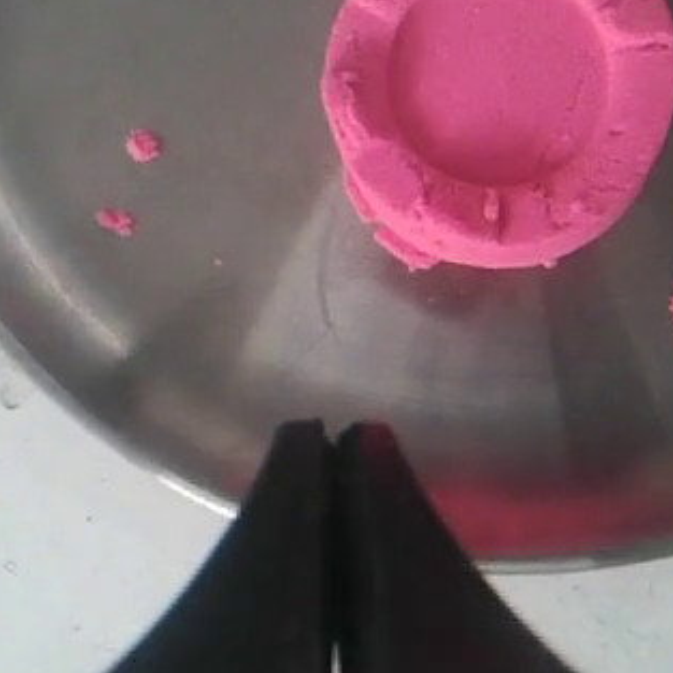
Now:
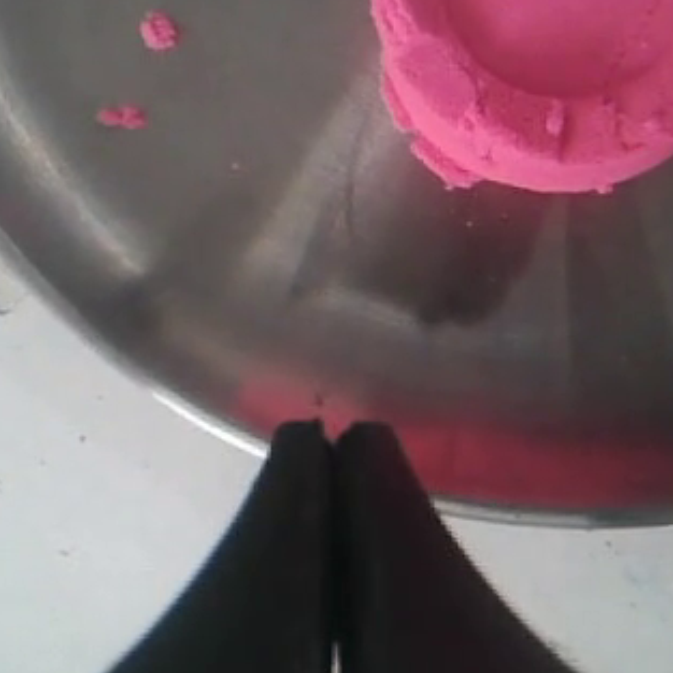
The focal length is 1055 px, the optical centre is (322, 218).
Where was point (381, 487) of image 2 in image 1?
on the gripper
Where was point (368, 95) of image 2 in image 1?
[335, 194]
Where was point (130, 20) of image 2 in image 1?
[116, 136]
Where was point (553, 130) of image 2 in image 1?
[490, 215]
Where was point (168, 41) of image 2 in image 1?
[153, 153]
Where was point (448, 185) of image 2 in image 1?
[410, 268]
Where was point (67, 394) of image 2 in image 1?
[74, 480]
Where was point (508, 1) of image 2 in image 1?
[446, 105]
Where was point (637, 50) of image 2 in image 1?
[560, 142]
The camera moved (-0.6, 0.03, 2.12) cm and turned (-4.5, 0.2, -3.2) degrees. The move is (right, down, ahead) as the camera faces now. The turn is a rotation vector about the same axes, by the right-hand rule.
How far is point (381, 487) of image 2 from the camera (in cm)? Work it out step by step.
In image 1: it moves with the camera, so can't triangulate
Estimated depth ≈ 9.9 cm
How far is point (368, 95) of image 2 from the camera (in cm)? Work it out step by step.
In image 1: (335, 194)
Lens distortion: small
Corrected for the turn = (335, 194) rotated by (4.5, -0.2, 3.2) degrees = (335, 111)
Shift in x = 335 - 368 = -33 px
Pixels from centre = 335 - 322 = 13 px
Depth = (focal length · move right - pixels from centre · move ahead) / shift = (1055 · (-0.6) - 13 · 2.12) / (-33) = (-633 - 27.56) / (-33) = -660.56 / (-33) = 20.0 cm
